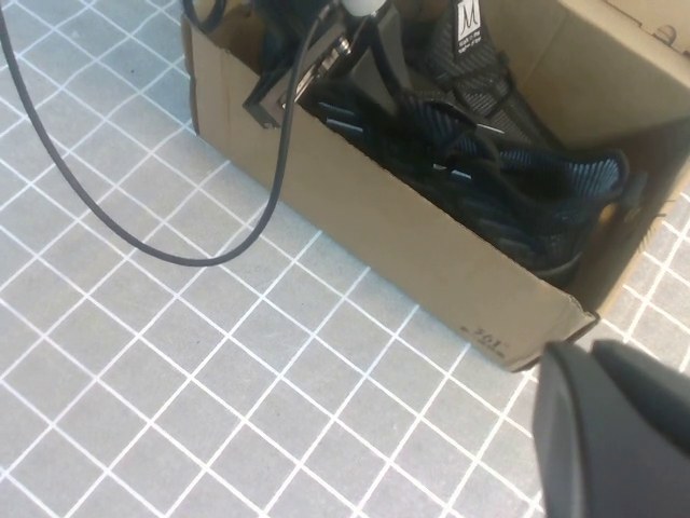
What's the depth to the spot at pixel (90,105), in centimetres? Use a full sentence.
The camera sees the spot at pixel (90,105) at a depth of 53.4 centimetres.
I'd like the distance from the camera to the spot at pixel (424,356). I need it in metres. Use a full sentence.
In camera coordinates, the spot at pixel (424,356) has a depth of 0.484 metres.
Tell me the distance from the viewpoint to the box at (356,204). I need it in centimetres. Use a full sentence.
The box at (356,204) is at a depth of 44.6 centimetres.
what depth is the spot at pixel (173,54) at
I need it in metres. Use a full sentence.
The distance between the lens and the spot at pixel (173,54) is 0.567 metres.
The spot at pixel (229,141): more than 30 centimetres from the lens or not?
yes
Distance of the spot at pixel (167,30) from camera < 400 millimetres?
no
